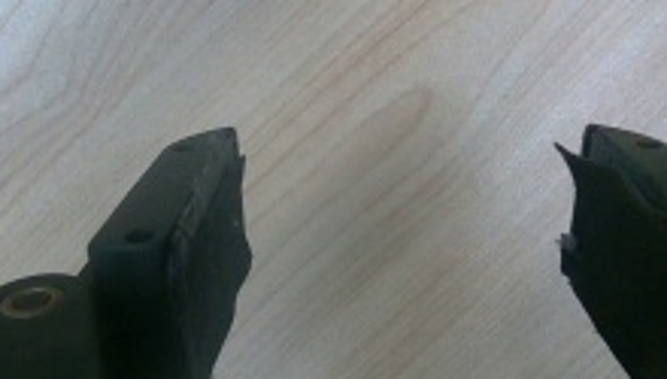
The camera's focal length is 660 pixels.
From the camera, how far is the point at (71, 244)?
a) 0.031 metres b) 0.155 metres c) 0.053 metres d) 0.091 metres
b
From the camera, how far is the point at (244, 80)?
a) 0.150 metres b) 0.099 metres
a
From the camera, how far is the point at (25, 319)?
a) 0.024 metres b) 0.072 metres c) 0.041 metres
b
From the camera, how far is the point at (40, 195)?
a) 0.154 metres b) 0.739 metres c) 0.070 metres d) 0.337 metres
a
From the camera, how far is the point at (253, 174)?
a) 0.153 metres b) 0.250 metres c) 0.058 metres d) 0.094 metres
a
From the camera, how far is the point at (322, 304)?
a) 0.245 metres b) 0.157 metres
b
